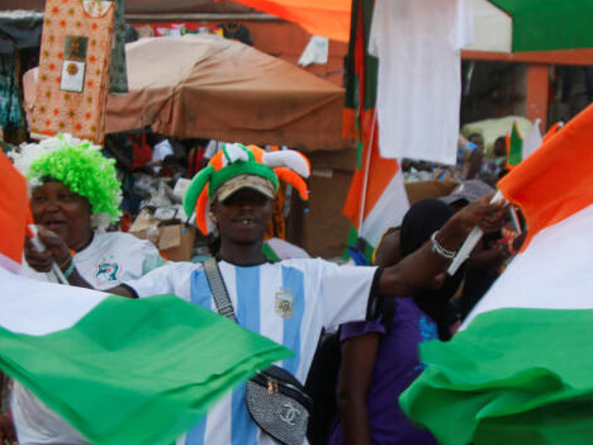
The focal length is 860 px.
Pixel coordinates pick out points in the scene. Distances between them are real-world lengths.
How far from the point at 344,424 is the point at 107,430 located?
5.03 ft

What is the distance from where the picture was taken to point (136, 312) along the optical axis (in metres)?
2.42

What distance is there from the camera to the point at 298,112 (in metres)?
7.59

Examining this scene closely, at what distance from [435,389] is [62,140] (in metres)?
2.30

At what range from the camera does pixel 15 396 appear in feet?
9.42

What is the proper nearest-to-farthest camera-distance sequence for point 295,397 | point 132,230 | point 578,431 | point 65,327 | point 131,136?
point 578,431, point 65,327, point 295,397, point 132,230, point 131,136

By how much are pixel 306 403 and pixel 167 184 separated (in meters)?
6.82

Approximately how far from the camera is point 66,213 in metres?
3.50

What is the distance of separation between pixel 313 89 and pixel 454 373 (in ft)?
19.0

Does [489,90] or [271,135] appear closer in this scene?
[271,135]

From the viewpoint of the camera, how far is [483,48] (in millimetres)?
5272

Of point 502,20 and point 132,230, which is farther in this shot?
point 132,230

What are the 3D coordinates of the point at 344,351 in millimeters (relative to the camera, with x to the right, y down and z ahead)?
(172, 470, 3122)

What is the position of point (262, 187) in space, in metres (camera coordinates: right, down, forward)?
(-0.12, -0.12, 2.96)

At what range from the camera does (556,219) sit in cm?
256

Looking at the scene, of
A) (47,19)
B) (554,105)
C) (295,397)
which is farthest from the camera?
(554,105)

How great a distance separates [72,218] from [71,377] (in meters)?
1.72

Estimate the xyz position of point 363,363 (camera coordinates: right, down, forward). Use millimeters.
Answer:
(240, 507, 3098)

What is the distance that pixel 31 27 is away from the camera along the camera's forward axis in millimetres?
8761

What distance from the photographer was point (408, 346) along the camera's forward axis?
326 centimetres

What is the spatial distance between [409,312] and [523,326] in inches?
43.1

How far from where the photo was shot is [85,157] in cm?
360

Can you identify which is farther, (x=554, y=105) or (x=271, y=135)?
(x=554, y=105)
